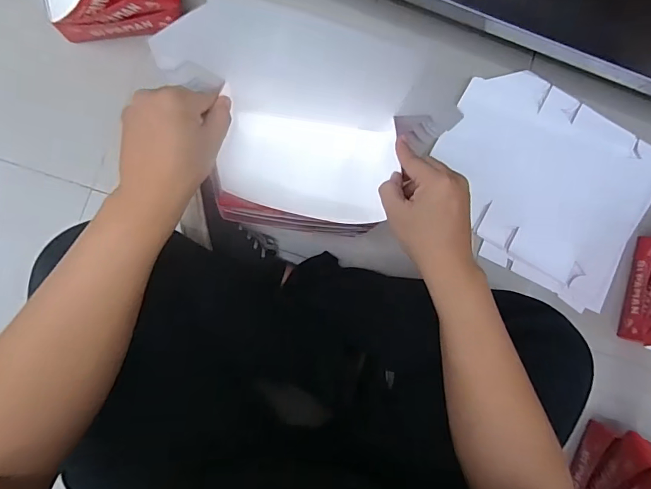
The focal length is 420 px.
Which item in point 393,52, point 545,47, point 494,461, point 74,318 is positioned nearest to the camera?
point 74,318

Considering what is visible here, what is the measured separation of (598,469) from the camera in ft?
1.96

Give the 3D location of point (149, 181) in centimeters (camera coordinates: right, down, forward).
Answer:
(-14.1, -5.2, 34.7)

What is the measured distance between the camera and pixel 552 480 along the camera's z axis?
34.4 centimetres

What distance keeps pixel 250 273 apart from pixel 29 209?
1.986 ft

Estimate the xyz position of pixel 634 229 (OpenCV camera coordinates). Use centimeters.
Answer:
(52.6, -2.6, 66.4)

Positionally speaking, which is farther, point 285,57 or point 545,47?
point 285,57

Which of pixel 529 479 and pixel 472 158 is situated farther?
pixel 472 158

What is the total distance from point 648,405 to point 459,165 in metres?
0.54

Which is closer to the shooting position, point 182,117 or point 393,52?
point 182,117

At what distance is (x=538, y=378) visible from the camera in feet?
1.62

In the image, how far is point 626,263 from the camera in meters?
0.69

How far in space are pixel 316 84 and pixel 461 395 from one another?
604 millimetres

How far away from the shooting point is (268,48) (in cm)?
74.3

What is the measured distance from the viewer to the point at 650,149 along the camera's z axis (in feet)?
2.20

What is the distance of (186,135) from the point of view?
0.36 meters

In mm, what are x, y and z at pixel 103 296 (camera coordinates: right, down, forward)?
(-166, 38, 333)

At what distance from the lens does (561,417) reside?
466 millimetres

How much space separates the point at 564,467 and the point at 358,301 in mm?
315

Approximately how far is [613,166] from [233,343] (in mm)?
674

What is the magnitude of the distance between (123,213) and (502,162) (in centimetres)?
56.4

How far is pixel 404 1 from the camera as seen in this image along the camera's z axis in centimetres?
67.7

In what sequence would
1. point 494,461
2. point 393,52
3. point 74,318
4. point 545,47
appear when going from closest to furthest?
point 74,318, point 494,461, point 545,47, point 393,52
